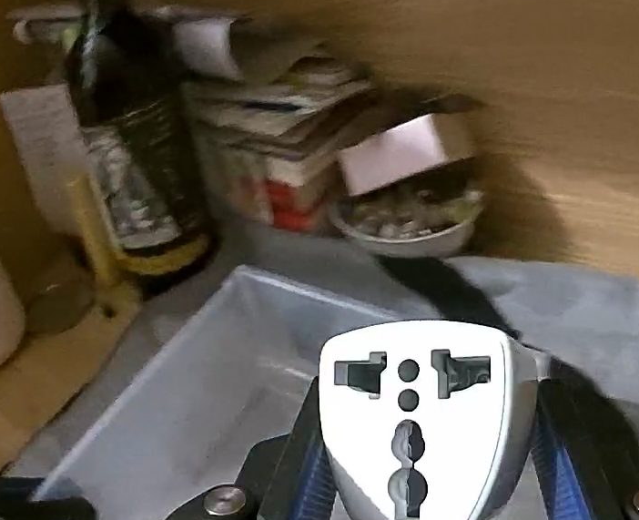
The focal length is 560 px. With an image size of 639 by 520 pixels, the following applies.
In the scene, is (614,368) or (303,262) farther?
(303,262)

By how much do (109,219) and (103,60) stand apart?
0.106 m

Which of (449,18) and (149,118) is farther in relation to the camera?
(449,18)

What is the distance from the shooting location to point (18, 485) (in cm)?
20.0

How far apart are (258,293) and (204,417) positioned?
72mm

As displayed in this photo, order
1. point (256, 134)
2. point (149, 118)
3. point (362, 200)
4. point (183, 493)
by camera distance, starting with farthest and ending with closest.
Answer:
point (362, 200)
point (256, 134)
point (149, 118)
point (183, 493)

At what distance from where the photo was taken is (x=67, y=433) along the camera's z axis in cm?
32.4

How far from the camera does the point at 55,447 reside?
31.6 cm

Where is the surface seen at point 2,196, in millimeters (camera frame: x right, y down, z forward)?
(-287, -55, 444)

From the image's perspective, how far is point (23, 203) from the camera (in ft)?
1.526

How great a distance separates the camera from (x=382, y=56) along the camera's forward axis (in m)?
0.411

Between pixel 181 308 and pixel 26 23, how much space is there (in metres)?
0.267

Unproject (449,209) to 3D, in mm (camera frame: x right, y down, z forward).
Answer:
(86, -34, 369)

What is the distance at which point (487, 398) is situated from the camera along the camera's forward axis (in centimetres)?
8.6

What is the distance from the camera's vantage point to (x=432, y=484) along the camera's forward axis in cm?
8.6

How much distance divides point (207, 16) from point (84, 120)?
0.103 metres

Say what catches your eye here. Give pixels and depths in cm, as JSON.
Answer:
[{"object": "box", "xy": [195, 375], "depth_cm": 27.6}, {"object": "white travel plug adapter", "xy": [422, 384], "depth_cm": 9.1}]

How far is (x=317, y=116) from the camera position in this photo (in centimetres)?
36.4
